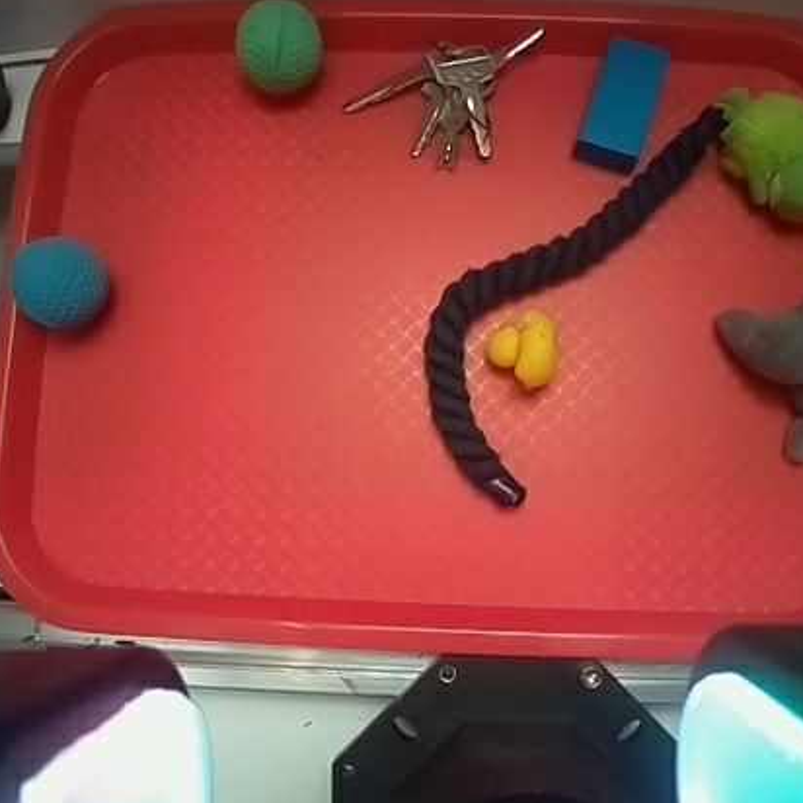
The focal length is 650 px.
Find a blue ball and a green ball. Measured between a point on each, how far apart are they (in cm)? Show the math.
Blue ball: pixel (61, 281), depth: about 28.6 cm
Green ball: pixel (279, 47), depth: about 29.9 cm
Difference in the image plane: about 15.1 cm
Depth difference = 29.9 - 28.6 = 1.3 cm
Straight-line distance = sqrt(difference in the image plane^2 + depth difference^2) = sqrt(15.1^2 + 1.3^2) = 15.2 cm
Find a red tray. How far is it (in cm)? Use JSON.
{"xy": [412, 614], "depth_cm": 28.8}
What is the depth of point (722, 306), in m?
0.305
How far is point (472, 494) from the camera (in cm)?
30.0
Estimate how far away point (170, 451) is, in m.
0.304
